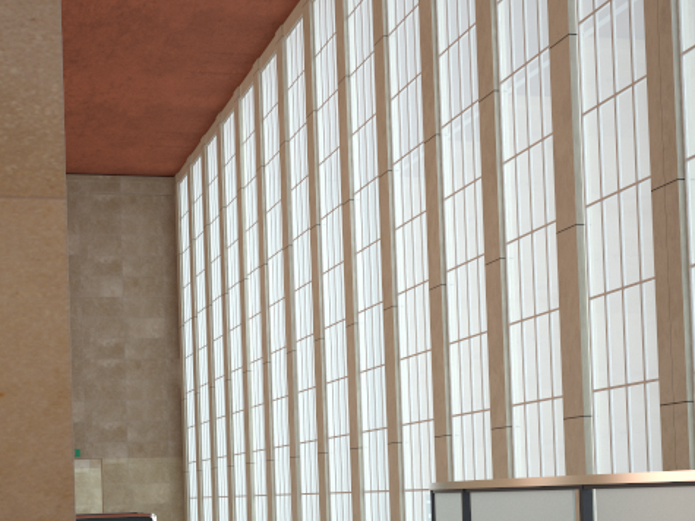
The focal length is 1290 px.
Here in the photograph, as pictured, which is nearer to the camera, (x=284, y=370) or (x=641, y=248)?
(x=641, y=248)

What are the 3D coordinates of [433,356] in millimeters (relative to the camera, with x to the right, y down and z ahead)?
(2037, 2263, 30834)

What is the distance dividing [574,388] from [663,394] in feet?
9.94

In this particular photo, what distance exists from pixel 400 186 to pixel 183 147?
26.7 meters

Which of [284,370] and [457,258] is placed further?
[284,370]

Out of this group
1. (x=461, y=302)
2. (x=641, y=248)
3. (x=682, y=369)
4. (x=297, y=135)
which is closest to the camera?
(x=682, y=369)

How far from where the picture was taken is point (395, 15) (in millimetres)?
34347

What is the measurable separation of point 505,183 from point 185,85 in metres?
25.1

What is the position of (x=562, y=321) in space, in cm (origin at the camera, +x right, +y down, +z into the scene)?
(401, 116, 2470)

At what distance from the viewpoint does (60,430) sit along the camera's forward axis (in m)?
7.63

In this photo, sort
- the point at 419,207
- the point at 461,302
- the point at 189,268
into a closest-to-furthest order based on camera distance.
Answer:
the point at 461,302 < the point at 419,207 < the point at 189,268

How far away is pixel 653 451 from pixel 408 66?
1456 cm

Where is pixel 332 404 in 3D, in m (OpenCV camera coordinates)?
(-0.43, 4.30, 38.82)

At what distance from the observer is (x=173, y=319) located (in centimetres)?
6275

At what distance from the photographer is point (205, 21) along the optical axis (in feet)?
145

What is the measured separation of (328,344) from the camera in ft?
130

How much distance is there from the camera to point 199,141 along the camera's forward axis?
58061 mm

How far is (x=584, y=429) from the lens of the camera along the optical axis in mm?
23699

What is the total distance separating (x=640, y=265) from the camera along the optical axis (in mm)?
22394

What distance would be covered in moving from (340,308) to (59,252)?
3066 centimetres

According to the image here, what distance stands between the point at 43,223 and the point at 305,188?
34493 mm

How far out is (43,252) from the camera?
7.80 meters

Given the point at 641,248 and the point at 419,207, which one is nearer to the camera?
the point at 641,248
